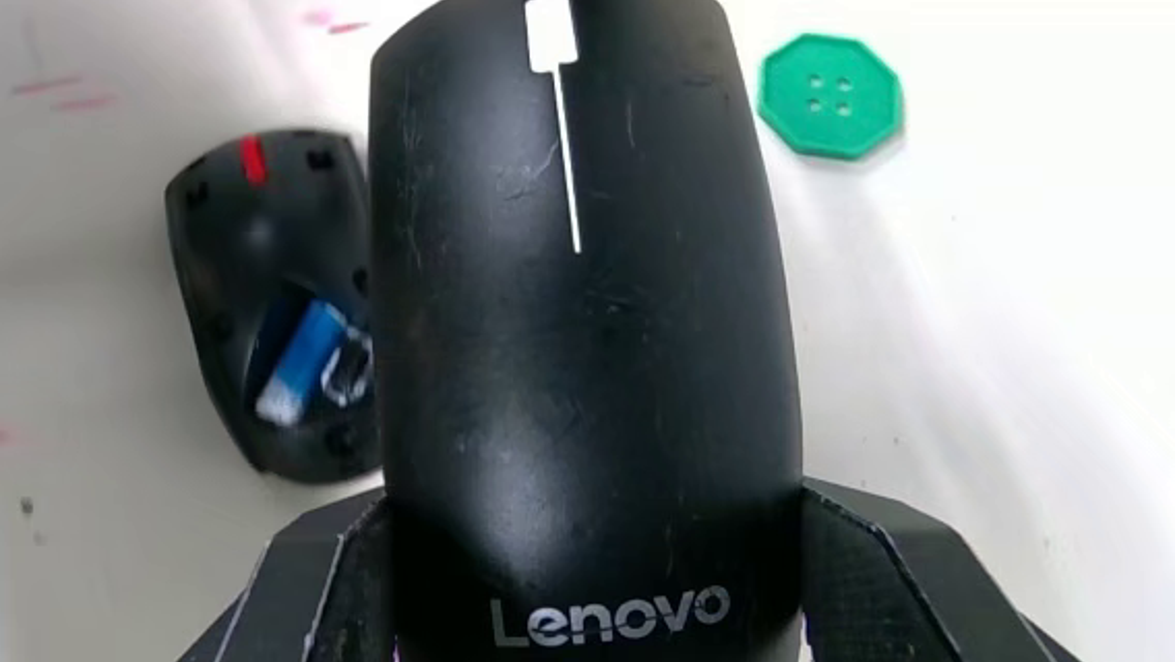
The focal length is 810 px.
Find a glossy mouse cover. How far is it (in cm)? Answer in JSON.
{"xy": [588, 410], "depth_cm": 8.5}
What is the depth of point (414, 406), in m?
0.093
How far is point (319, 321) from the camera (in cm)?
20.9
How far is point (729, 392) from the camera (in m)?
0.089
